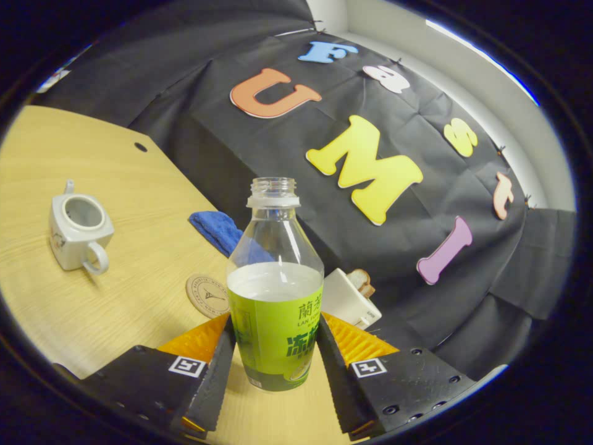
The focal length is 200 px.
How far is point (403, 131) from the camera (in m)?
0.630
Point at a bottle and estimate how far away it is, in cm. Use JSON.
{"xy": [276, 269], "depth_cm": 9.8}
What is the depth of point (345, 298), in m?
0.425
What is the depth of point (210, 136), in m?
0.685
